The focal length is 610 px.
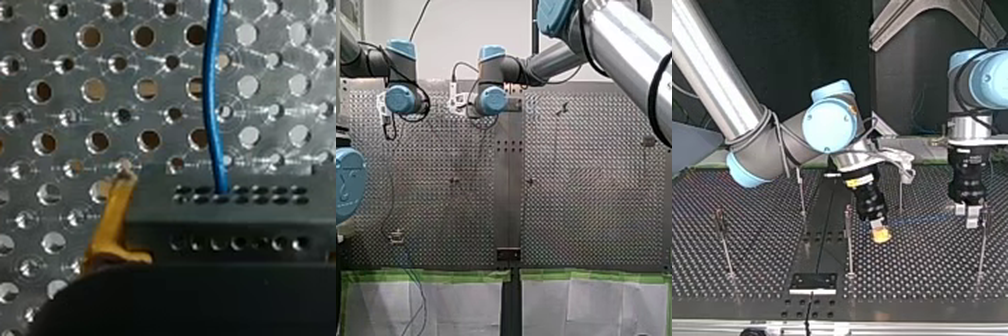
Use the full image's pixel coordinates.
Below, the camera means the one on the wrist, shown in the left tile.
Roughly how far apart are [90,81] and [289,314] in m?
0.178

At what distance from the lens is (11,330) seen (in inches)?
10.33

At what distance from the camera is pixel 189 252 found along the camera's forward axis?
0.368ft

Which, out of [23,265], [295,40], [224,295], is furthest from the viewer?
[23,265]

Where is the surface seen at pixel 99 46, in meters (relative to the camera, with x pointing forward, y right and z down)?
(0.239, -0.026, -0.047)

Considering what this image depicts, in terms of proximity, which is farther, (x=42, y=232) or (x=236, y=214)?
(x=42, y=232)

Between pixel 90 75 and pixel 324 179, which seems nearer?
pixel 324 179

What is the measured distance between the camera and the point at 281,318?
0.077 meters

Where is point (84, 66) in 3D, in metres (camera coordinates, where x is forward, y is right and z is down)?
(0.240, -0.031, -0.039)

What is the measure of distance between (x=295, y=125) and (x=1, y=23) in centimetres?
11.9

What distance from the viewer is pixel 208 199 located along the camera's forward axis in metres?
0.115

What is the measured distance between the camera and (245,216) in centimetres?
10.9

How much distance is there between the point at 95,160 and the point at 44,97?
31 mm

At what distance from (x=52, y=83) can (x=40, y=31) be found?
0.019m

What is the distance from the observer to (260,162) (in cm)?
24.4

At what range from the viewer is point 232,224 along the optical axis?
10.8 cm

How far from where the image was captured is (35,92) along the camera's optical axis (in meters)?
0.244
